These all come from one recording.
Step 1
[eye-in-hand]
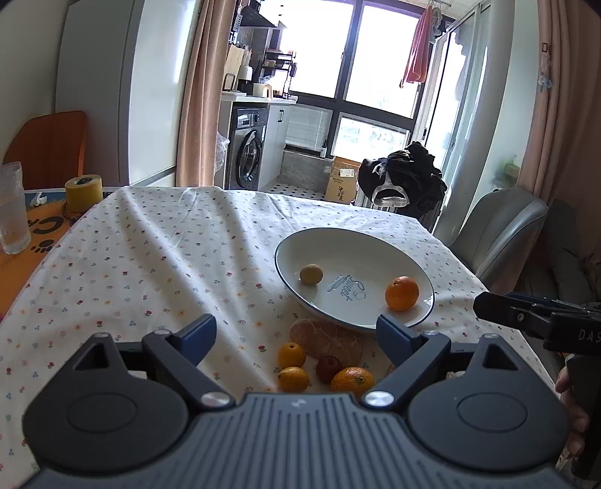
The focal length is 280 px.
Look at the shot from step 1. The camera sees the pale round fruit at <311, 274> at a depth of 345 mm.
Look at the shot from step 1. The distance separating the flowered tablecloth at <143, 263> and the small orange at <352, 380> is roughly 288 mm.
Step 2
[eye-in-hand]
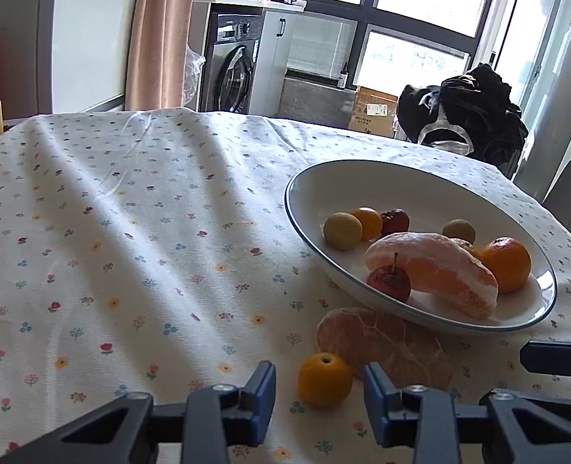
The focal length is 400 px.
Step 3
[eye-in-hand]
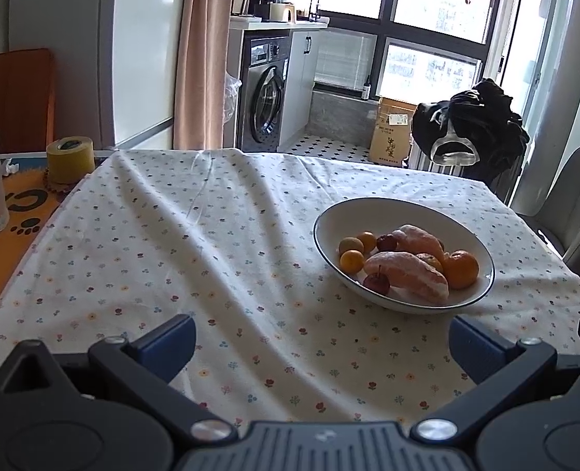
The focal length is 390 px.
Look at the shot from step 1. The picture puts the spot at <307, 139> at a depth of 2873 mm.
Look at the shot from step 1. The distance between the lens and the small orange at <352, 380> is 209 mm.
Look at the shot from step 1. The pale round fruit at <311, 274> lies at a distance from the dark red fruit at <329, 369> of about 135 mm.
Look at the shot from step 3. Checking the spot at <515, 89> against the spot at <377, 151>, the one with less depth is the spot at <515, 89>.
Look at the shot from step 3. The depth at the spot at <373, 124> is 2852 mm.
